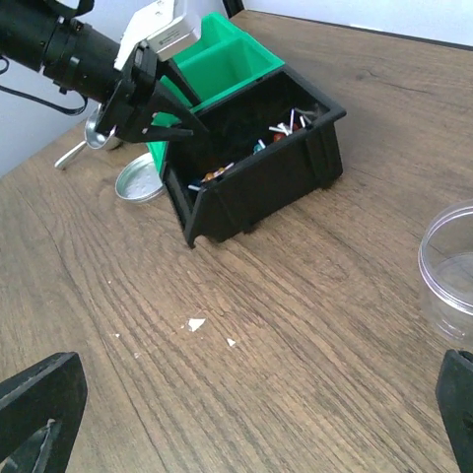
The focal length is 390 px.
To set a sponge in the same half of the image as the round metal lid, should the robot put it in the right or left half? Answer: left
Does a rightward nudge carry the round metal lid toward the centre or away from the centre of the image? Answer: toward the centre
